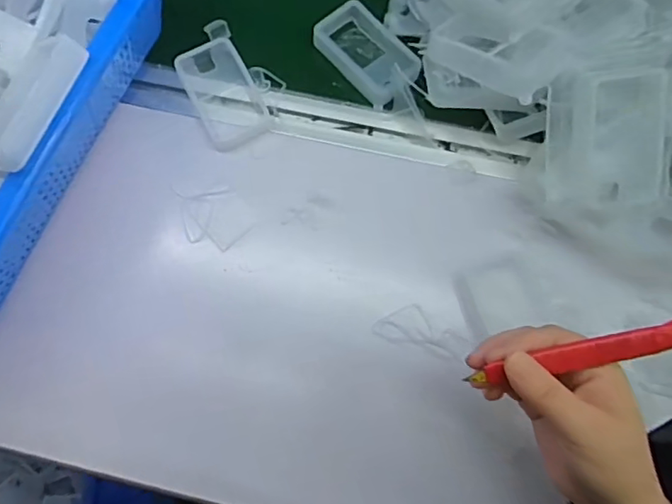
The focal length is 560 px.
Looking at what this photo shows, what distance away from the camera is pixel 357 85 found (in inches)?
19.95

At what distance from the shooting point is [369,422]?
0.441 metres

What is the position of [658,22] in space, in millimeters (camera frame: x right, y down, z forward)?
(228, -163, 415)

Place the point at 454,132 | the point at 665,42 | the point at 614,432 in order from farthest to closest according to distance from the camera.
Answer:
the point at 454,132 → the point at 665,42 → the point at 614,432

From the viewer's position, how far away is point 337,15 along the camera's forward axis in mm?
528

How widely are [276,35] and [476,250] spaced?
68.4cm

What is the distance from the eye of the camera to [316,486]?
1.411 feet

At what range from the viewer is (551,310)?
45.2 centimetres

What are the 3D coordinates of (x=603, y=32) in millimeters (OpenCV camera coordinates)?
(190, -157, 415)

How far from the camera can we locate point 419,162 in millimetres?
488

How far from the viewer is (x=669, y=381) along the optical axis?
1.426 feet

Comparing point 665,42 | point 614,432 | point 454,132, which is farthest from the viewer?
point 454,132

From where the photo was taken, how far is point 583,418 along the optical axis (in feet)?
1.022

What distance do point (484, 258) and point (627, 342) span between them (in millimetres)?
164

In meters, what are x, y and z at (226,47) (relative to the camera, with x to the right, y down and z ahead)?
(-0.099, -0.184, 0.498)

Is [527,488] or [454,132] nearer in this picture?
[527,488]

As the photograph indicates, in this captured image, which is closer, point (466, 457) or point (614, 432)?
point (614, 432)

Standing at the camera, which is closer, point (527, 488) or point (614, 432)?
point (614, 432)

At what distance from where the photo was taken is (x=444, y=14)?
0.464 m

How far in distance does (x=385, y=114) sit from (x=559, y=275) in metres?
0.197

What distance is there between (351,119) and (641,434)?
32.4 cm

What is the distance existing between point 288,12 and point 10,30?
0.647 m

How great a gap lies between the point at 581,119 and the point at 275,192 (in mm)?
236
